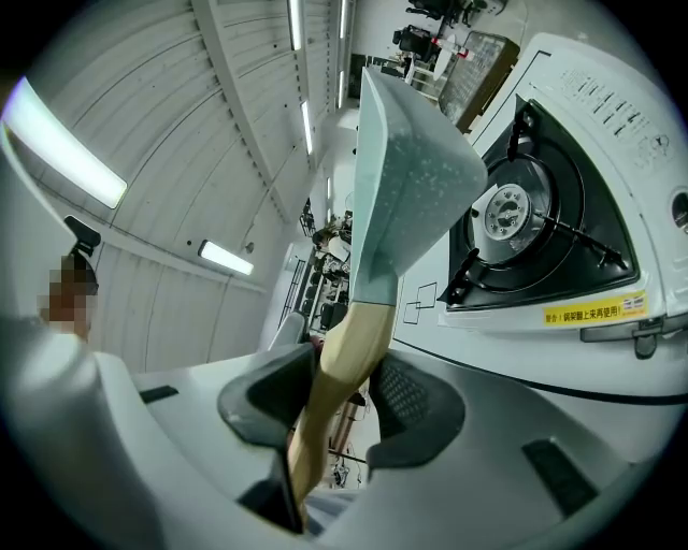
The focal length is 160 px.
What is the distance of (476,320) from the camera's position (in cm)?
15.1

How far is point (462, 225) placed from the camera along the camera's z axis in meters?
0.203

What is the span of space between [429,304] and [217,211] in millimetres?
2670

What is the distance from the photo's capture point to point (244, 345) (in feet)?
11.410

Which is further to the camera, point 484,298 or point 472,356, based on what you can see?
point 472,356

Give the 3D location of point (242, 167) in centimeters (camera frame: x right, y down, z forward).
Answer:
(-157.8, -161.5, 201.9)

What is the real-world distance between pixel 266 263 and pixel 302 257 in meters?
1.183

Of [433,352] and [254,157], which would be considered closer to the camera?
[433,352]

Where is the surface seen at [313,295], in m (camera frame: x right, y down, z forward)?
(-0.714, 0.577, 3.683)

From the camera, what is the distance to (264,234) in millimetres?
3458

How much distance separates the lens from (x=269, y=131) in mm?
2198

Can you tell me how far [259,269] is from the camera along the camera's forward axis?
360.5 cm

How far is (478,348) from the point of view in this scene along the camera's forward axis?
0.206m

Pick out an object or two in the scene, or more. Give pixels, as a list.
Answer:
- burner (505, 212)

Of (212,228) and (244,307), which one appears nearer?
(212,228)

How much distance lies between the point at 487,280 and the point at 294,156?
4496 mm

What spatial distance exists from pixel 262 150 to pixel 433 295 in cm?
297.8

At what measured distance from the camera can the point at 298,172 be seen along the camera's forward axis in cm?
391.0
